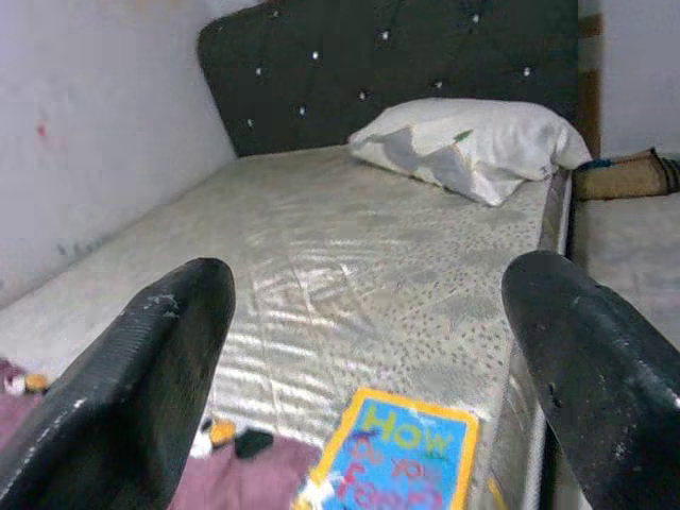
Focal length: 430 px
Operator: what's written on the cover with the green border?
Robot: the border is yellow-orange, not green; it starts "how do you"
Operator: Are the camera and the point at column 5, row 306 separated by more than 60 cm?
Robot: yes
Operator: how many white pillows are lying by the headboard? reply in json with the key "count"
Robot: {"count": 1}
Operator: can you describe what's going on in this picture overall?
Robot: a gripper with two black fingers is reaching out over a bed with a shiny, patterned mattress and a dark, studded headboard. something whitish and plump rests at the far end, and a colorful flat item and some purplish fabric are at the near end. a pale wall runs along the left side.
